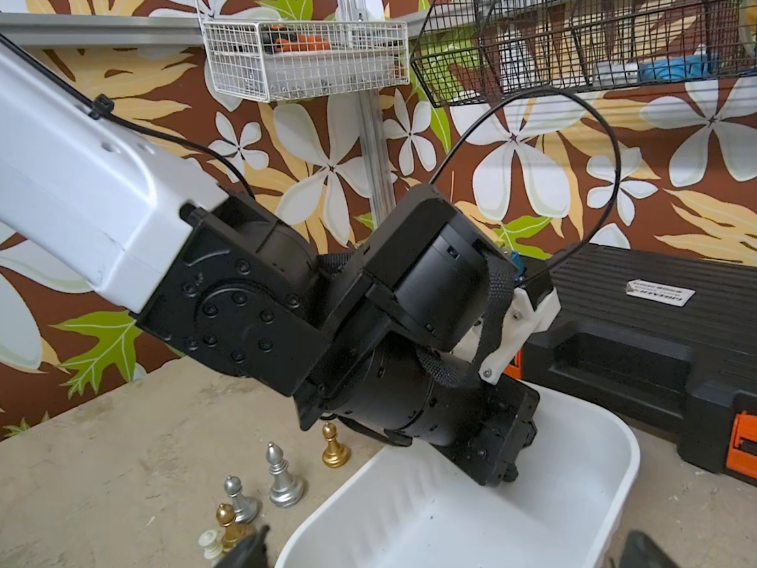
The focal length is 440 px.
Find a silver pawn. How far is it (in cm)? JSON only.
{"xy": [245, 505], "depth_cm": 37.4}
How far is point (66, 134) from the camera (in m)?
0.173
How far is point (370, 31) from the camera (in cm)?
67.4
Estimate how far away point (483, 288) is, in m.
0.222
